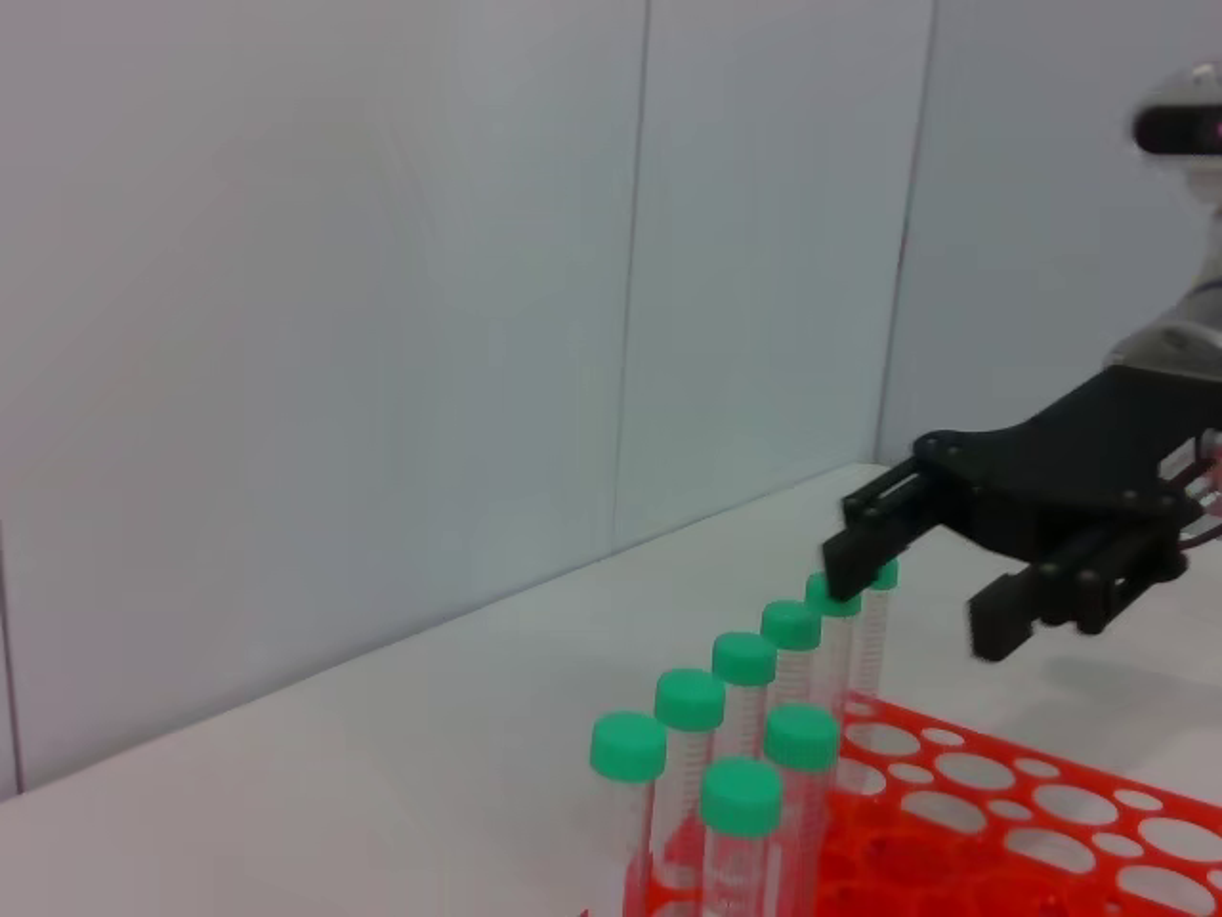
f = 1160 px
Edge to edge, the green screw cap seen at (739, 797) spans 0.02 metres.
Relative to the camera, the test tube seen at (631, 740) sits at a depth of 0.32 metres.
